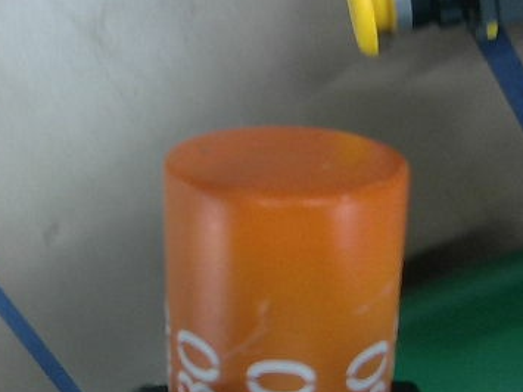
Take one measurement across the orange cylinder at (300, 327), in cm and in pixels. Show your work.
Physical size ≈ 4.2 cm
Edge pixels: (167, 327), (397, 327)
Size in the image = 397 − 167 = 230 px
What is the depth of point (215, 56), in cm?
26.0
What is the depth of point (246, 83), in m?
0.26
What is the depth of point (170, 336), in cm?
12.8
